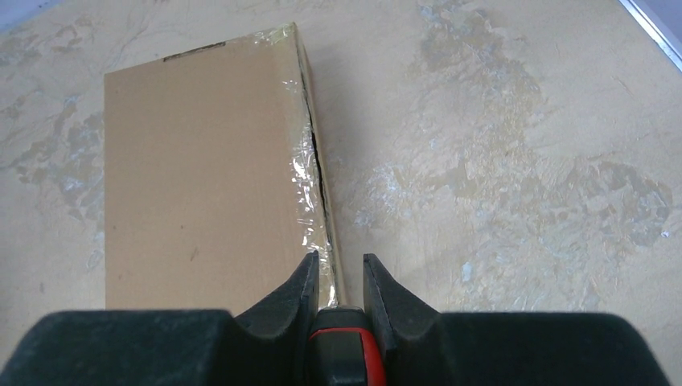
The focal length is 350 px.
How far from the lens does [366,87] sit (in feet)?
1.13

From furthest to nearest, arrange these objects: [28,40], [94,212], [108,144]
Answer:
[28,40]
[94,212]
[108,144]

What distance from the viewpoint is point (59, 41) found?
41.5cm

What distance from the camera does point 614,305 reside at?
0.27 meters

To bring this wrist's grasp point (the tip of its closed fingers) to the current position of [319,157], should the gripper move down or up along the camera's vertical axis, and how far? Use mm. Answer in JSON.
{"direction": "up", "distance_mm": 58}

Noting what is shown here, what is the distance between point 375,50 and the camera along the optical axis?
0.35 meters

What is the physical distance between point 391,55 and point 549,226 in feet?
0.71

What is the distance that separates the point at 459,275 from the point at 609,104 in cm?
20.3

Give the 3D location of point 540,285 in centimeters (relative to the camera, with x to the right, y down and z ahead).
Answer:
(15.8, 7.2, 28.4)

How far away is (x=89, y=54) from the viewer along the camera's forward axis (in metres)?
0.40

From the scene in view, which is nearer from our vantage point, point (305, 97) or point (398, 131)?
point (305, 97)

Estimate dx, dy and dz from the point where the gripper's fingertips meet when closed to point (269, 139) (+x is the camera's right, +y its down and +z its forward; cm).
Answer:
(-6.0, -7.2, 12.7)

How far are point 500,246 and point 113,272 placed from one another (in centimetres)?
31.6

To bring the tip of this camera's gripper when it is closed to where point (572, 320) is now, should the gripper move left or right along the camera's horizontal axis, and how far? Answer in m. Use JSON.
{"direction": "right", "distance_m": 0.025}

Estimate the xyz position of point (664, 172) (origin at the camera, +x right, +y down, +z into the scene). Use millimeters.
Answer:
(266, -21, 289)

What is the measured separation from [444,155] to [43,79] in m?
0.47

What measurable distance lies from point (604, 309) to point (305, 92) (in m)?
0.29

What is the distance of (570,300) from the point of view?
279 mm

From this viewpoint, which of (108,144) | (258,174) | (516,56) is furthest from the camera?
(516,56)

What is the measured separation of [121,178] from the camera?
288 mm

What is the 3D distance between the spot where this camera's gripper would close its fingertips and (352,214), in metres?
0.17

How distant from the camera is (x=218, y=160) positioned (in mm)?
278

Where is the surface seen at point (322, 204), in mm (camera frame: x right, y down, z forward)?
(-18, 5, 260)

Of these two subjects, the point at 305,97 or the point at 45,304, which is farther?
the point at 45,304

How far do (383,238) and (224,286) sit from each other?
137 millimetres

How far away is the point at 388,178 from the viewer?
321mm

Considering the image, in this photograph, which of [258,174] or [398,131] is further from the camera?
[398,131]
